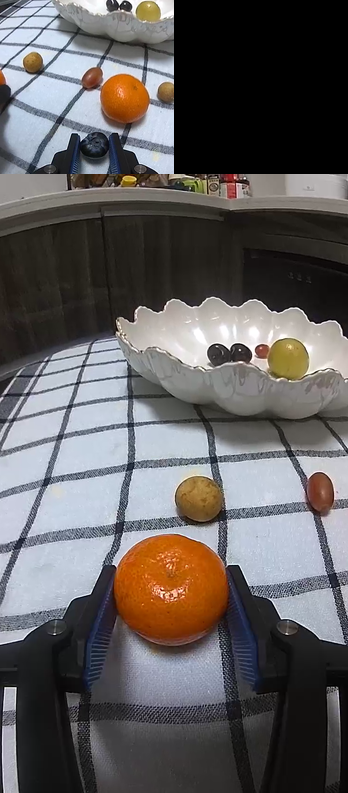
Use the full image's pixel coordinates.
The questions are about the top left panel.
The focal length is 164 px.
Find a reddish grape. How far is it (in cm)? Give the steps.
Position in the image: (92, 77)
Edge pixels: (86, 88), (97, 67)
Span in the image = √((97 - 86)² + (88 - 67)²) = 24 px
Actual span ≈ 2.7 cm
Distance = focal length · actual span / span in the image = 164 · 2.7 / 24 = 18.4 cm
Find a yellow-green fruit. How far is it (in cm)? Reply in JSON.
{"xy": [148, 11], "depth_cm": 25.6}
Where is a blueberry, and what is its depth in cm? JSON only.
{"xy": [94, 145], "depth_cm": 11.5}
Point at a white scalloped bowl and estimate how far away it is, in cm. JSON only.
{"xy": [92, 22], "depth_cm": 20.1}
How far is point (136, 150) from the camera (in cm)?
13.7
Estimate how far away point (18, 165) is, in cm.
12.2
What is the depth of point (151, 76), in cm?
20.2
